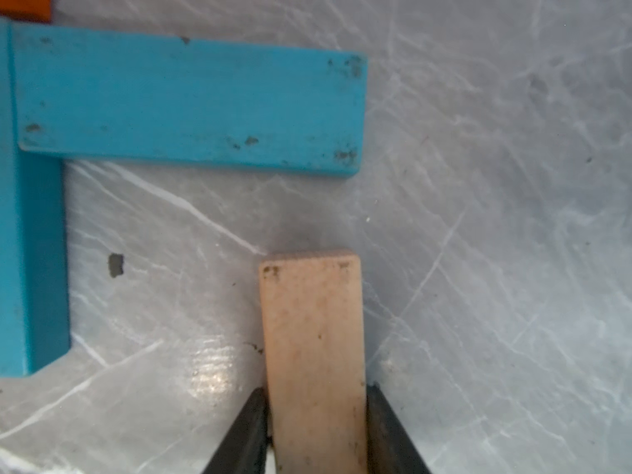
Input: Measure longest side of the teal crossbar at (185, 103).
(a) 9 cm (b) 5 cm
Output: (a)
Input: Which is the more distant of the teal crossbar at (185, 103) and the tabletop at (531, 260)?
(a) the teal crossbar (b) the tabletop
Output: (b)
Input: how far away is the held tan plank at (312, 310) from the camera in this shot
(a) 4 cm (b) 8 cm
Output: (b)
